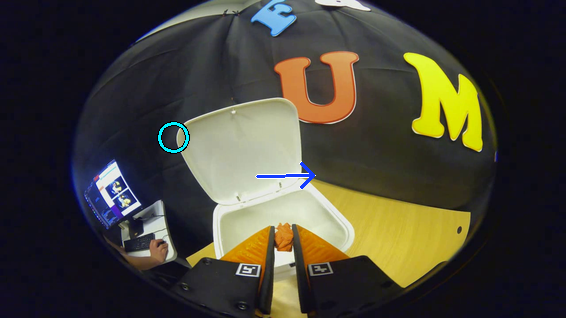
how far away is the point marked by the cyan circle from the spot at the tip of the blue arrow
Somewhere around 0.722m.
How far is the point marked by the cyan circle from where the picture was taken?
Depth: 0.526m.
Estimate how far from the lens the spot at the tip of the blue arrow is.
It's 0.677m away.
